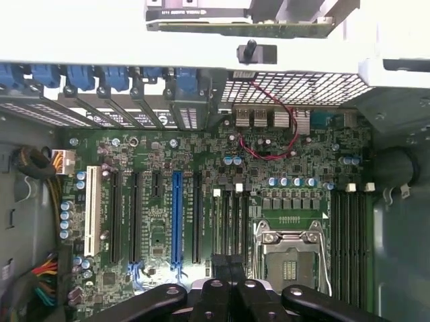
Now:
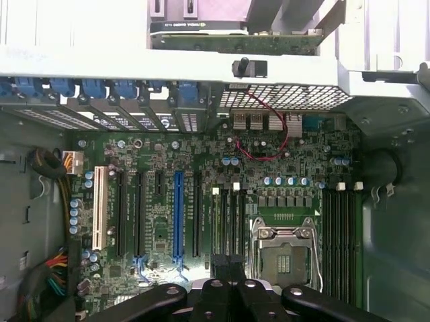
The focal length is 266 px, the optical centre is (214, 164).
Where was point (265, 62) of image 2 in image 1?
[275, 46]
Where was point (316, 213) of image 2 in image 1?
[324, 216]
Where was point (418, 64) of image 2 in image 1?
out of view
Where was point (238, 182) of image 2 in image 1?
[241, 183]
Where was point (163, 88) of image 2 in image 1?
[159, 79]
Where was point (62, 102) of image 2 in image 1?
[46, 94]
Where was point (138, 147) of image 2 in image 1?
[133, 145]
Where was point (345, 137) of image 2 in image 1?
[354, 134]
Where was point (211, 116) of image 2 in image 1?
[212, 112]
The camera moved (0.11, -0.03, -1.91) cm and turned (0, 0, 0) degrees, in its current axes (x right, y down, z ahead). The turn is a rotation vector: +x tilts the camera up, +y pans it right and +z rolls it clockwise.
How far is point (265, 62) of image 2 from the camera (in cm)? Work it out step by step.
Same point in image 1: (275, 46)
Lens distortion: small
Without the rotation = (275, 46) rotated by (0, 0, 0) degrees = (275, 46)
Shift in y = 46 − 62 = -16 px
Pixels from centre = 46 − 164 = -118 px
Depth = (focal length × move down − pixels from centre × move ahead) / shift = (266 × (-0.03) − (-118) × (-1.91)) / (-16) = (-7.98 − 225.38) / (-16) = -233.36 / (-16) = 14.6 cm
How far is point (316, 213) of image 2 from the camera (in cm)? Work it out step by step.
Same point in image 1: (324, 216)
Lens distortion: small
Without the rotation = (324, 216) rotated by (0, 0, 0) degrees = (324, 216)
Shift in x = 324 − 316 = 8 px, too small to triangulate
Depth ≈ 29.8 cm
